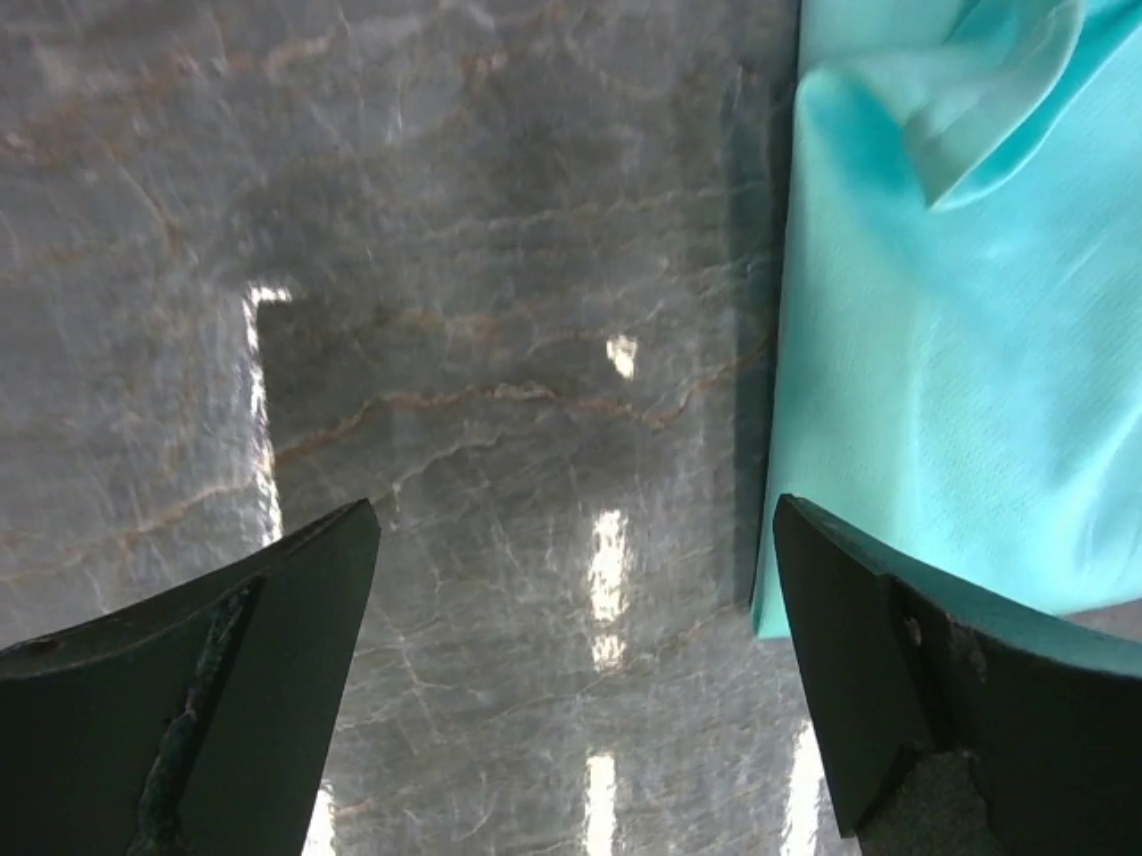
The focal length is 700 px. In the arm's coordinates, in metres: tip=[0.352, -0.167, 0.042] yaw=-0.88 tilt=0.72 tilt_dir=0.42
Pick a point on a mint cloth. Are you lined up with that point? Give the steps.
Mint cloth: at (957, 409)
Going straight down, the gripper lands at: (550, 484)
Error right in the picture ≈ 0.088 m
Error up in the picture ≈ 0.020 m
Picture right, in the arm's axes = (cos(yaw), sin(yaw)) = (cos(-0.88), sin(-0.88)) = (0.637, -0.771)
Picture up, in the arm's axes = (-sin(yaw), cos(yaw)) = (0.771, 0.637)
Move = error right × picture right + error up × picture up = 0.088 × (0.637, -0.771) + 0.020 × (0.771, 0.637) = (0.071, -0.055) m
New position = tip + move = (0.352, -0.167) + (0.071, -0.055) = (0.423, -0.222) m
Length of the move = √(0.071² + (-0.055)²) = 0.090 m
Lined up (within 0.02 m)? 0.090 ≥ 0.02, so no
